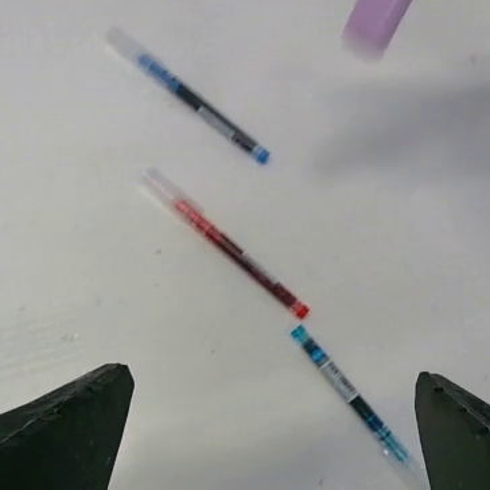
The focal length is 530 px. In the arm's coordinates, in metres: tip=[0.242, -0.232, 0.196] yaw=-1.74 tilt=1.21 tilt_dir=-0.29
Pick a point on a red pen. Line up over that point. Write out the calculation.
Red pen: pixel (158, 183)
Where the gripper would land: (190, 438)
Offset right in the image ≈ -0.033 m
Offset up in the image ≈ 0.163 m
Image right, in the arm's axes = (cos(yaw), sin(yaw)) = (cos(-1.74), sin(-1.74)) = (-0.168, -0.986)
Image up, in the arm's axes = (-sin(yaw), cos(yaw)) = (0.986, -0.168)
Move = offset right * image right + offset up * image up = -0.033 * (-0.168, -0.986) + 0.163 * (0.986, -0.168) = (0.166, 0.005) m
New position = tip + move = (0.242, -0.232) + (0.166, 0.005) = (0.408, -0.227) m
Distance to move = sqrt(0.166^2 + 0.005^2) = 0.166 m
Already lined up (within 0.02 m)? 0.166 >= 0.02, so no
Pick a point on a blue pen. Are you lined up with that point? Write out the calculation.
Blue pen: pixel (121, 42)
Where the gripper would land: (190, 438)
Offset right in the image ≈ -0.067 m
Offset up in the image ≈ 0.269 m
Image right, in the arm's axes = (cos(yaw), sin(yaw)) = (cos(-1.74), sin(-1.74)) = (-0.168, -0.986)
Image up, in the arm's axes = (-sin(yaw), cos(yaw)) = (0.986, -0.168)
Move = offset right * image right + offset up * image up = -0.067 * (-0.168, -0.986) + 0.269 * (0.986, -0.168) = (0.276, 0.021) m
New position = tip + move = (0.242, -0.232) + (0.276, 0.021) = (0.518, -0.211) m
Distance to move = sqrt(0.276^2 + 0.021^2) = 0.277 m
Lined up (within 0.02 m)? 0.277 >= 0.02, so no
